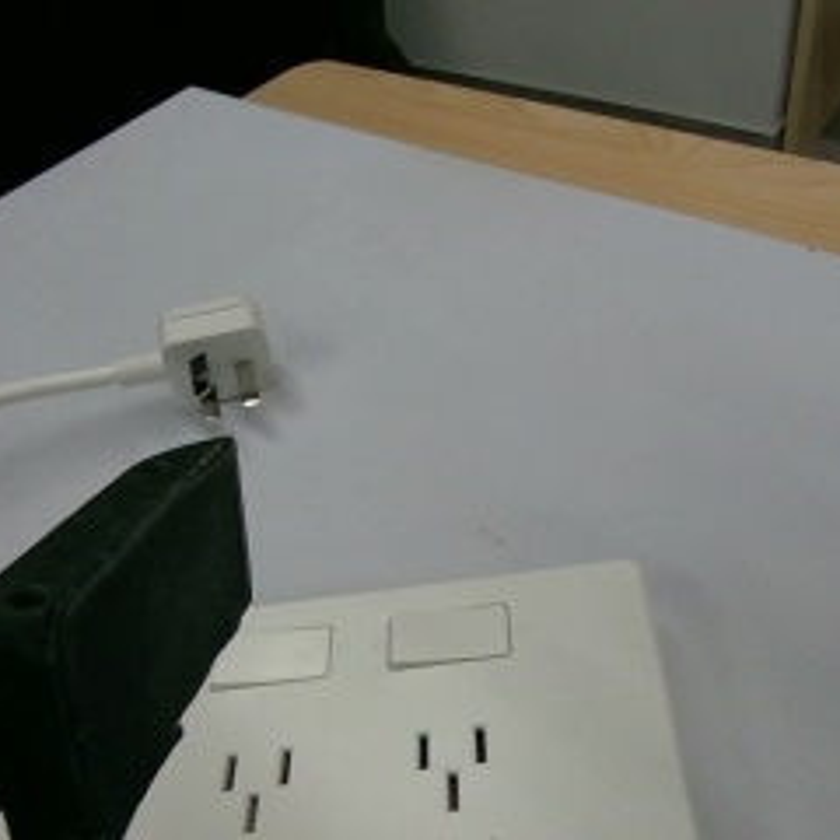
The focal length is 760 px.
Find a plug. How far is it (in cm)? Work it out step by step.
Position in the image: (218, 355)
Endpoints: (170, 373), (268, 346)
Apparent size = sqrt((268 - 170)^2 + (373 - 346)^2) = 102 px
Actual size: about 3.4 cm
Depth = focal length * actual size / apparent size = 760 * 3.4 / 102 = 25.3 cm
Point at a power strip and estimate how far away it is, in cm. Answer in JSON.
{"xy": [446, 708], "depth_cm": 17.1}
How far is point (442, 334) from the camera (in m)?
0.293
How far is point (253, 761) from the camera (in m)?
0.168
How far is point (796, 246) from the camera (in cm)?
30.0
